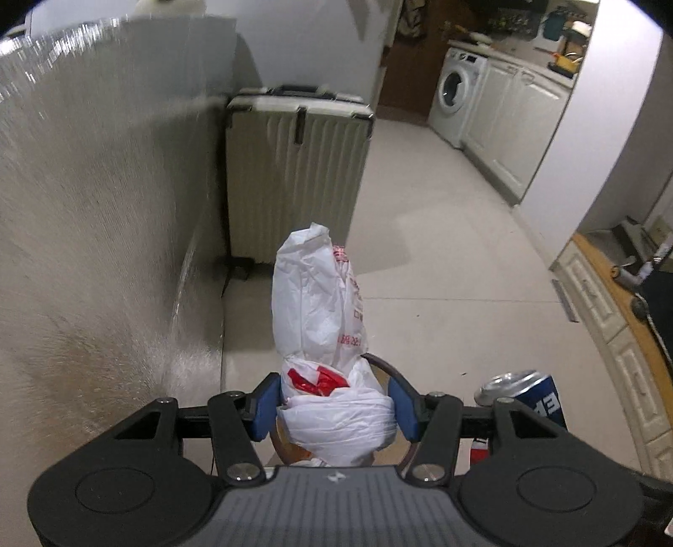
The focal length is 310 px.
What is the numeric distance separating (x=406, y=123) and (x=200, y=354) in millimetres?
2701

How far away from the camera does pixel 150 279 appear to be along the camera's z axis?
31.5 centimetres

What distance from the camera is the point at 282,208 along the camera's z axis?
79.0 cm

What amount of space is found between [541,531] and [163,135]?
43.3cm

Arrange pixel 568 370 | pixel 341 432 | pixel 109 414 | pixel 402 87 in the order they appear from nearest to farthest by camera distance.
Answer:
pixel 341 432 → pixel 109 414 → pixel 568 370 → pixel 402 87

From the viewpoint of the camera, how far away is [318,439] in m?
0.12

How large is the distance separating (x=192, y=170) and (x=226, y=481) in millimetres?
520

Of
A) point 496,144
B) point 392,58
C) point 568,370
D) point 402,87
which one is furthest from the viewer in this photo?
point 402,87

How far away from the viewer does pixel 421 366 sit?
86.2 cm

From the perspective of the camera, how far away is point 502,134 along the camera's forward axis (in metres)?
1.58

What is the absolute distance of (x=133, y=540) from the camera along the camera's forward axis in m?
0.03

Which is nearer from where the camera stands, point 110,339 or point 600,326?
point 110,339

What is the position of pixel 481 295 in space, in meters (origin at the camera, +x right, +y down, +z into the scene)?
(0.549, -0.047, 1.096)

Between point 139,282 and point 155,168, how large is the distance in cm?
13.3

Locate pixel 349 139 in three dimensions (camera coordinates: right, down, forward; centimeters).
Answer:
(3.2, -38.9, 65.3)

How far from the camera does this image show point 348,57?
65.7 centimetres

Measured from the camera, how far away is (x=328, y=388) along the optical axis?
129 millimetres

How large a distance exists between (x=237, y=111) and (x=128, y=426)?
696 millimetres

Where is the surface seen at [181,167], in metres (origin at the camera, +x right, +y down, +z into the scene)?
(-0.226, -0.205, 0.385)

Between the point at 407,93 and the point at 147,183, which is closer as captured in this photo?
the point at 147,183

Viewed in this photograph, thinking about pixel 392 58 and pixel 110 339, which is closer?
pixel 110 339

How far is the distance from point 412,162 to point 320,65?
126.2 centimetres

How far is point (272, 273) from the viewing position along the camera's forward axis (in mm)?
993
